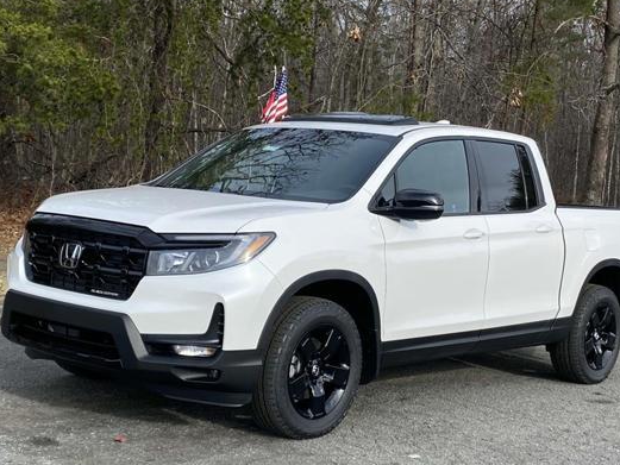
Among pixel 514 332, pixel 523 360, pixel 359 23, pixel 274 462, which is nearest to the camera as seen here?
pixel 274 462

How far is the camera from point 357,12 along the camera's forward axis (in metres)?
19.4

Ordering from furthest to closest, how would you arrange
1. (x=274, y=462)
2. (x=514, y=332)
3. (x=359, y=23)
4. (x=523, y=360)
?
1. (x=359, y=23)
2. (x=523, y=360)
3. (x=514, y=332)
4. (x=274, y=462)

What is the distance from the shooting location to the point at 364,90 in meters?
21.0

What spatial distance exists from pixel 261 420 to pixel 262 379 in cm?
30

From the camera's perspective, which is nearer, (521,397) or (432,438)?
(432,438)

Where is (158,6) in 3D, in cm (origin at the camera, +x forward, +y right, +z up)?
(1635, -269, 402)

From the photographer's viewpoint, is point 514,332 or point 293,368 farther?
point 514,332

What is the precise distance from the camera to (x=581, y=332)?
7.36 meters

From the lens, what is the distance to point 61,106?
55.7 ft

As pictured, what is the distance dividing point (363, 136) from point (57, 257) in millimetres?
2225

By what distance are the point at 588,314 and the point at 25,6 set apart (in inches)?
548

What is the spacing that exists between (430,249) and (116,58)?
1212cm

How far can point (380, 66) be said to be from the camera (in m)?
24.0

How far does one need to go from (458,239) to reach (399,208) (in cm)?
72

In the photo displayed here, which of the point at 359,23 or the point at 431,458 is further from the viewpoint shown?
the point at 359,23

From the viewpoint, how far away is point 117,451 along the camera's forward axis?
4.89 meters

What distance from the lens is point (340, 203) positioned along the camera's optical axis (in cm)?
555

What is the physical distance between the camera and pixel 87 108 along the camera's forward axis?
56.1 ft

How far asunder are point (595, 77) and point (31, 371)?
998 inches

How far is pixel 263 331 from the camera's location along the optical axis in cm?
498

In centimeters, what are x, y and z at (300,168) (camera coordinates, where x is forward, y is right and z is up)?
(607, -6, 43)

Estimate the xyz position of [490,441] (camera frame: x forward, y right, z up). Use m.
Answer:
(5.64, 1.12, -1.29)
